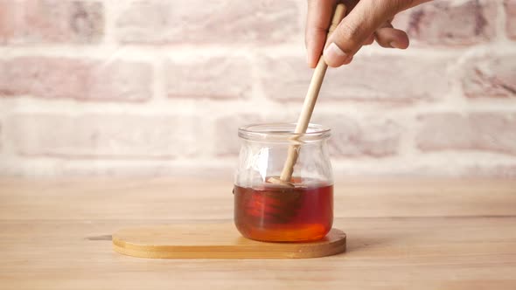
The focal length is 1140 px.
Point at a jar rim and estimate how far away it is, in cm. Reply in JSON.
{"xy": [283, 132], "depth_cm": 85.1}
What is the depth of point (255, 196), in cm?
80.8
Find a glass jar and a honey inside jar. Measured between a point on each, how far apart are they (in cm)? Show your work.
Glass jar: at (287, 196), depth ≈ 79.8 cm
Honey inside jar: at (284, 211), depth ≈ 79.8 cm
Gap across the image ≈ 1.1 cm
Depth gap = 79.8 − 79.8 = 0.0 cm
Straight-line distance = √(gap across the image² + depth gap²) = √(1.1² + 0.0²) = 1.1 cm
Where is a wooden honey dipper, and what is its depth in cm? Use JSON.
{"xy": [308, 105], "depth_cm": 81.3}
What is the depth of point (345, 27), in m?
0.821
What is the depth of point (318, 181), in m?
0.826
